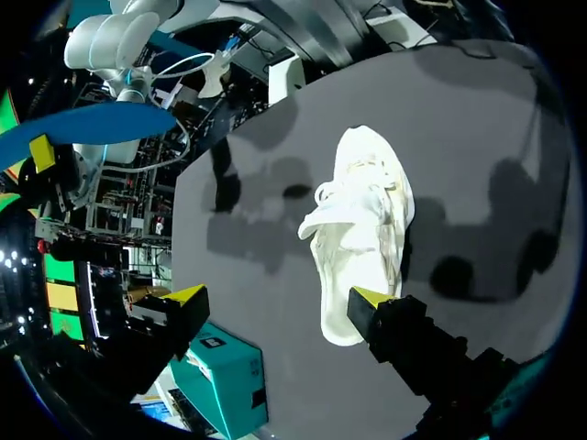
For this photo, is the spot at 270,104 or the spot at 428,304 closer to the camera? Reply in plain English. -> The spot at 428,304 sits closer.
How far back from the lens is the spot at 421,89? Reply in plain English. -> About 216 mm.
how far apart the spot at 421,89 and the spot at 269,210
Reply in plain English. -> That's roughly 389 mm.
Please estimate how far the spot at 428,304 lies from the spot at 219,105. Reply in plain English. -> About 2896 mm apart.
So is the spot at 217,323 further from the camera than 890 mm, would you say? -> No
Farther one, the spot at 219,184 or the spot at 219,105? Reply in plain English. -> It's the spot at 219,105.
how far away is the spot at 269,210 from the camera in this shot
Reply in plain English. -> Roughly 409 mm.
